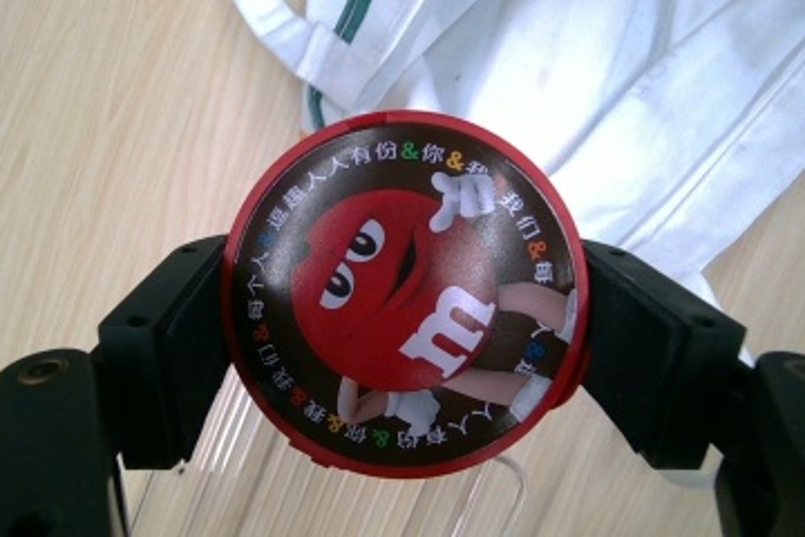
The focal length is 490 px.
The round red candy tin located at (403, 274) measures 58 mm across.
